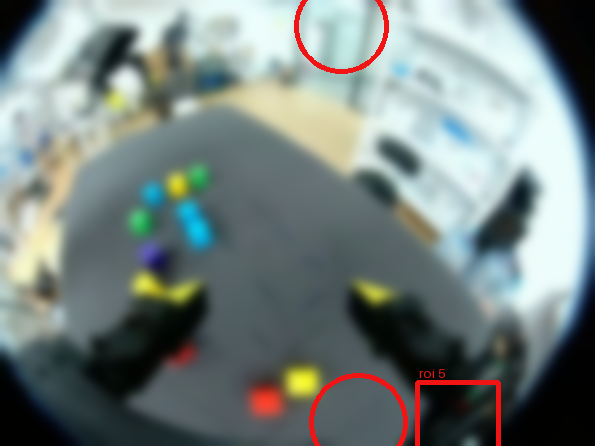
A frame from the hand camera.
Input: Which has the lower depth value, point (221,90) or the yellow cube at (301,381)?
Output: the yellow cube at (301,381)
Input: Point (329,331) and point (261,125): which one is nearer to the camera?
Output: point (329,331)
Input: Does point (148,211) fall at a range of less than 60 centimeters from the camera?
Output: yep
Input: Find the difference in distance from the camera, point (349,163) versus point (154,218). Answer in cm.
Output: 148.1 centimeters
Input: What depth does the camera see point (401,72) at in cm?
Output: 86.8 centimeters
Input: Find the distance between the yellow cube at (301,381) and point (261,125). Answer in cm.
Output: 62.3 centimeters
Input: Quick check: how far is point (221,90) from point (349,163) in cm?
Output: 304.1 centimeters
